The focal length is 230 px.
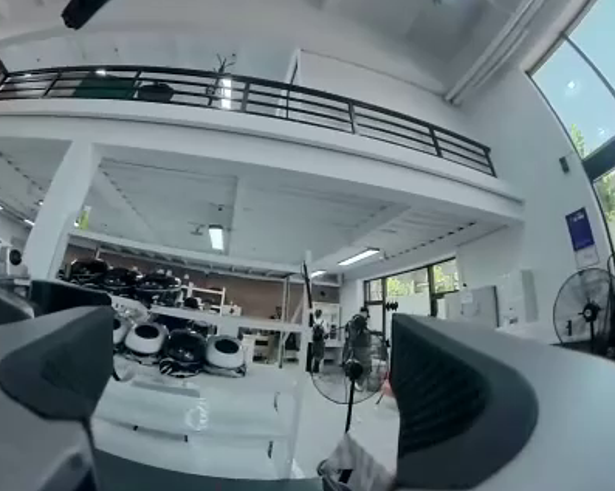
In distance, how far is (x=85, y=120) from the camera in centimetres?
142.0

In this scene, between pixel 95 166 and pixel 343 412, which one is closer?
pixel 95 166

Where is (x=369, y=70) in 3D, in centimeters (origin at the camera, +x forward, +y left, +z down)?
(359.5, -128.9, -305.9)

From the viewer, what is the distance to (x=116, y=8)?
1839 millimetres

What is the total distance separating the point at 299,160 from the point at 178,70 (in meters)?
2.055

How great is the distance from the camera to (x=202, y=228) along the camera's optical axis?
13.476 ft

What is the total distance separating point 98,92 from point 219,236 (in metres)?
2.887

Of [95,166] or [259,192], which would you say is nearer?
[95,166]

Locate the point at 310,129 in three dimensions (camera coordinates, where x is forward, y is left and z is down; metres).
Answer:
(2.132, -0.068, -1.121)

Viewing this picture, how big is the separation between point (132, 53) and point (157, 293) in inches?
169.34

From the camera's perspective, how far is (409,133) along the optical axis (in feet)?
10.333

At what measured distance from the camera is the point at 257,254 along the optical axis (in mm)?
5423

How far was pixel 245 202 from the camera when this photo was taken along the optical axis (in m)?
3.192

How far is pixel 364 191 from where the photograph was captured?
2.436 m

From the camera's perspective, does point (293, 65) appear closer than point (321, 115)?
No

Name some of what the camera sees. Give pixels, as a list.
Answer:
- cloth (374, 470)
- standing fan (360, 361)

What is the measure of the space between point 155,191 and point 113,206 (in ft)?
3.567

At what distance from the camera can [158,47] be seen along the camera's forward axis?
8.457 feet
